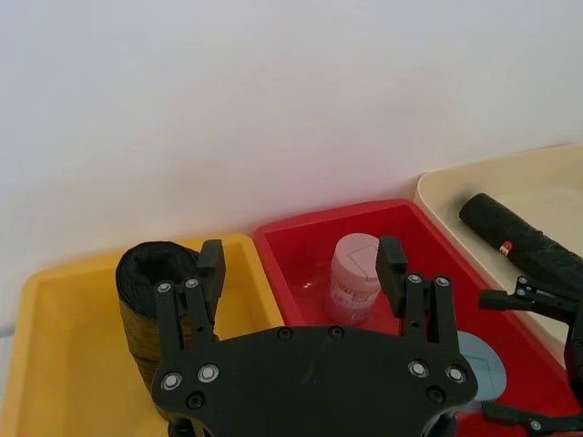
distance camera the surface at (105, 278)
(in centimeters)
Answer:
29.4
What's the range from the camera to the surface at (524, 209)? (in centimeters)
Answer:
54.3
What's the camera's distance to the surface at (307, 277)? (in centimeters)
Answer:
39.1
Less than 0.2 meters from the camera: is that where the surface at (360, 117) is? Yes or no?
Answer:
no
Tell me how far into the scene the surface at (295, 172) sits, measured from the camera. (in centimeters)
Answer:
32.1
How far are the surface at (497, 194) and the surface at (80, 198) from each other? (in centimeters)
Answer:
52.0
